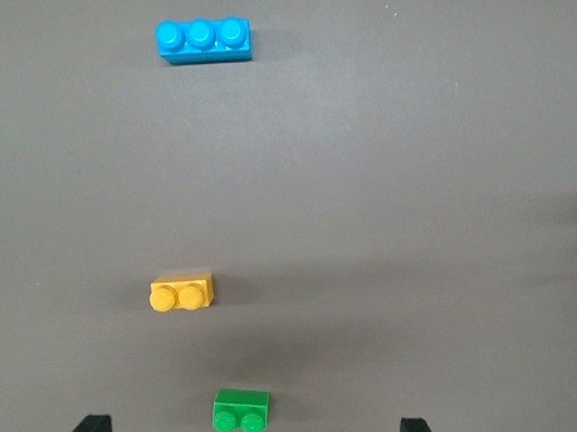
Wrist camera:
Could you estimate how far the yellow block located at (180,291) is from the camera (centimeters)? 53.6 centimeters
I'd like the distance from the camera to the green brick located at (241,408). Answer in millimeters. 565 millimeters
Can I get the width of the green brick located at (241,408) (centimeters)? 4.4 centimeters
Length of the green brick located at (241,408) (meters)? 0.063 meters
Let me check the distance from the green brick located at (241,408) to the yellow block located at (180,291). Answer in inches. 6.1 inches
